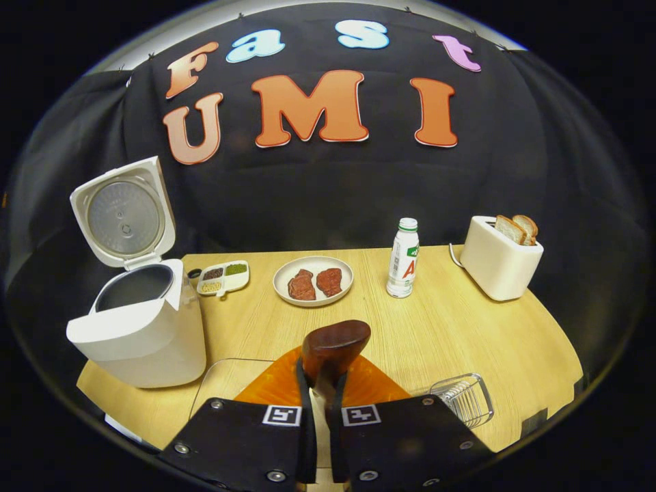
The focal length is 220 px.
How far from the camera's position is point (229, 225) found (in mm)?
797

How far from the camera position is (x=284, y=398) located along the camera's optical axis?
0.255 feet

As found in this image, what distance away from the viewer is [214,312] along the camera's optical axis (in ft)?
1.491

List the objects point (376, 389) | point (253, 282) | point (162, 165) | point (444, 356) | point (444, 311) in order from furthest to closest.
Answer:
point (162, 165), point (253, 282), point (444, 311), point (444, 356), point (376, 389)

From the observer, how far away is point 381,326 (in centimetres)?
39.1

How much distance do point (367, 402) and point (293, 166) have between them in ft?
2.333

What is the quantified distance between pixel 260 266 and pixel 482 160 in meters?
0.895

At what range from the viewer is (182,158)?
0.649 metres

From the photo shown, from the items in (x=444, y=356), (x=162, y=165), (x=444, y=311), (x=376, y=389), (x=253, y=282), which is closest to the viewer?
(x=376, y=389)

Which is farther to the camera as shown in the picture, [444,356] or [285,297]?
[285,297]

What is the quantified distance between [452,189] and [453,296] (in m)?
0.449

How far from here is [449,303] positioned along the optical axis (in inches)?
16.53

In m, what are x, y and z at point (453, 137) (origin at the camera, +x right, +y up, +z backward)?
(0.433, 0.421, -0.565)

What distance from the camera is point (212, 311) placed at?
460 mm

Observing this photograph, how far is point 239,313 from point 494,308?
23.50 inches

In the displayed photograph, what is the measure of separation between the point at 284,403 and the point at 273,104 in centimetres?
78.7

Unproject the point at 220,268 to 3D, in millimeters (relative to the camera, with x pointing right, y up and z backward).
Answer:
(-346, -83, -636)

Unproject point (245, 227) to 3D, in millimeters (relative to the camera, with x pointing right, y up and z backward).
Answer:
(-317, 83, -793)

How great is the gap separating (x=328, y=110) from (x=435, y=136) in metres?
0.363

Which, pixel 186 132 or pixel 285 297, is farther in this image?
pixel 186 132

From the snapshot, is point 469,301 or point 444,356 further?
point 469,301

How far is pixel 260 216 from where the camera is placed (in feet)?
2.508

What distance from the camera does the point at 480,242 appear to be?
17.72 inches
